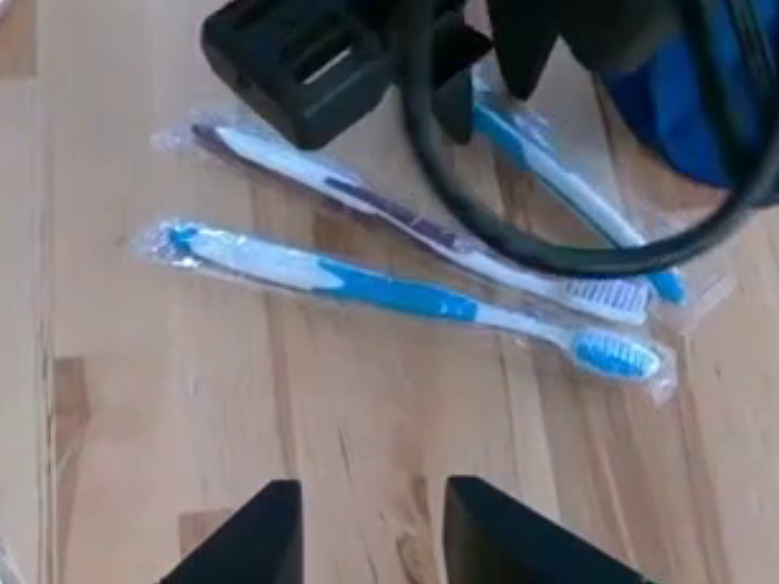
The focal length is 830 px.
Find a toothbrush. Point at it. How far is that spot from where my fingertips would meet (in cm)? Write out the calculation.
Where the fingertips would meet: pixel (388, 505), depth ≈ 10.9 cm
Toothbrush: pixel (610, 300), depth ≈ 29.8 cm
Forward = object depth − fingertip depth = 29.8 − 10.9 = 18.9 cm
Right of the fingertips ≈ 9.9 cm
Down from the fingertips ≈ -4.2 cm
Straight-line distance = √(forward² + right² + down²) = √(18.9² + 9.9² + (-4.2)²) = 21.7 cm
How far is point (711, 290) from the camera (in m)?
0.299
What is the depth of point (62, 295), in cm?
31.7
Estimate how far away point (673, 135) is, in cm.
30.9
